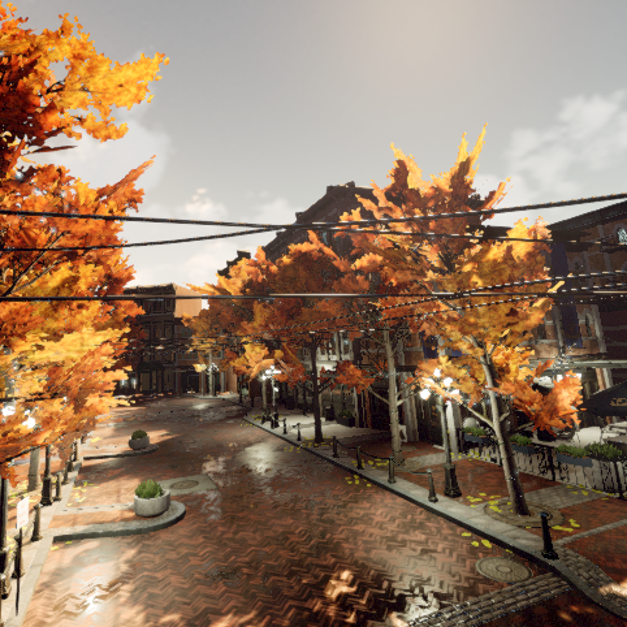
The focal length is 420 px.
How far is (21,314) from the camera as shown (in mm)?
7908

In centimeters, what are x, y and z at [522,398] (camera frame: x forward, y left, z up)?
(1041, -482, -192)

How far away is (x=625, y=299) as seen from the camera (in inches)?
918

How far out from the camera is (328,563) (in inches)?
388

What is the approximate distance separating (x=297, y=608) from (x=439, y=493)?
6.83 m

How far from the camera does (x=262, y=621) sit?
7903mm

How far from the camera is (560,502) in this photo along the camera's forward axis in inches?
497

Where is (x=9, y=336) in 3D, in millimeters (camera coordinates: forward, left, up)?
(7544, 5797, -425)

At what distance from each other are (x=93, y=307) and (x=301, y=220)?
17.0 metres

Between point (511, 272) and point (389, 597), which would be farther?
point (511, 272)

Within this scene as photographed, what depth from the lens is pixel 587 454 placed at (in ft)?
44.2

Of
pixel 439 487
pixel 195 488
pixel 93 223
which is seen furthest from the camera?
pixel 195 488

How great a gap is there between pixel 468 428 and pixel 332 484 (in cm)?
596

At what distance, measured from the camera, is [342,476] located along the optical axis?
16.2 metres

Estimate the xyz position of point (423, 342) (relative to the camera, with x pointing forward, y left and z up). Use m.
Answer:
(18.27, -4.57, -1.15)

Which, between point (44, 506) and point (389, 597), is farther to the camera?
point (44, 506)

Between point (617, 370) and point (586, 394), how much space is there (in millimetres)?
3149

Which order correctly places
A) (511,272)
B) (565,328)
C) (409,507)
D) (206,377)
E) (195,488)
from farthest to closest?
(206,377), (565,328), (195,488), (409,507), (511,272)

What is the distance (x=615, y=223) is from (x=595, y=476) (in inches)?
840

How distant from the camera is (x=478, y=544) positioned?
1059 cm

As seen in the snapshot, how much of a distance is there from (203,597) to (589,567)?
25.1 feet

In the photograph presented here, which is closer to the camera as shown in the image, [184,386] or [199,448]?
[199,448]

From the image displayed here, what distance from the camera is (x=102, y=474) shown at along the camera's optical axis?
17.7 meters
